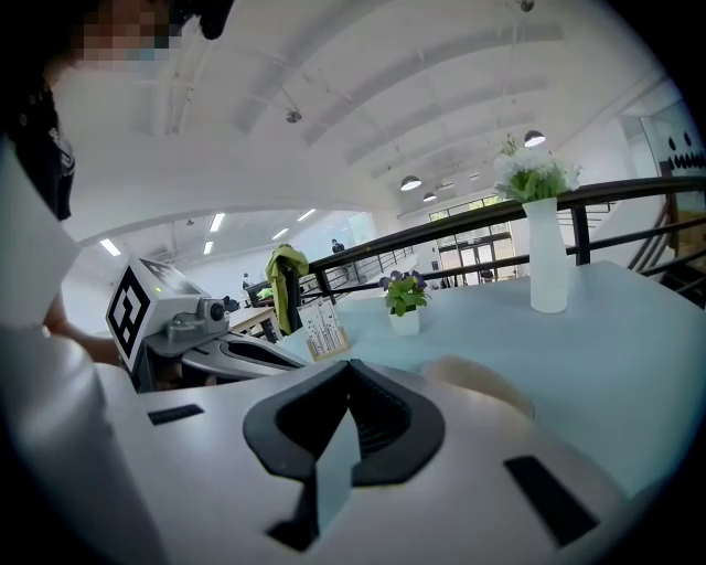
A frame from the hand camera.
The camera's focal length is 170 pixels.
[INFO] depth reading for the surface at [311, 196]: 3.3 m
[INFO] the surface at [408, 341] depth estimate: 0.4 m
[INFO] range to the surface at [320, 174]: 3.3 m
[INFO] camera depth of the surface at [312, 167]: 3.1 m
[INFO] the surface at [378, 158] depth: 3.8 m
